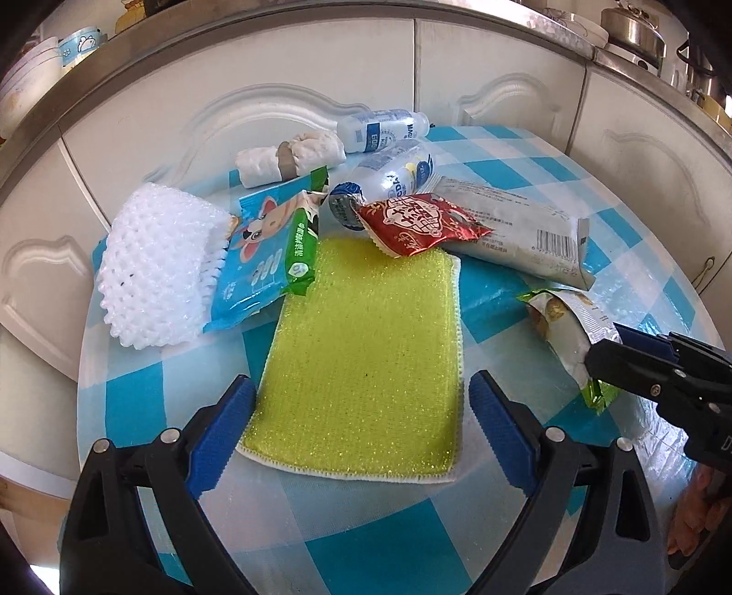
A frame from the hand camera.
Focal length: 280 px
The range from the camera to the spot at 245,361 is 13.4 centimeters.
In terms of distance to the camera, between the spot at 261,129 and the spot at 597,224 the larger belongs to the spot at 261,129.
The photo places the spot at 313,73 at a depth of 21.8 centimeters.
